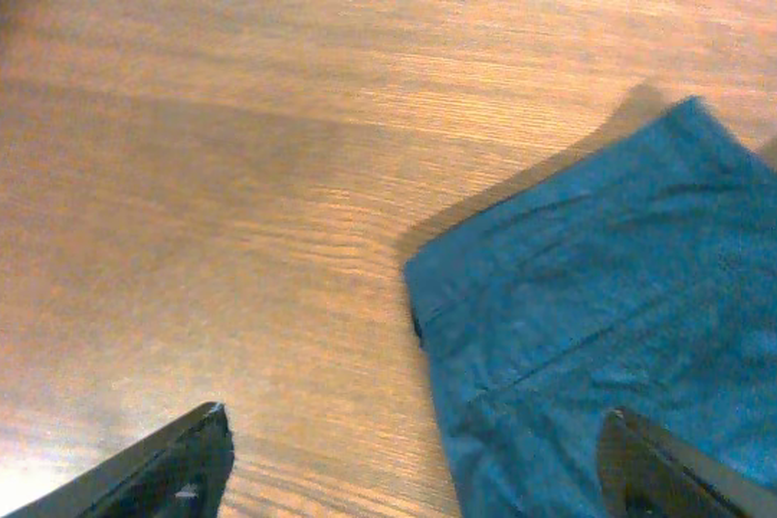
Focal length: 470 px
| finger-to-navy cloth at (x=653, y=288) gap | 21.9 centimeters |
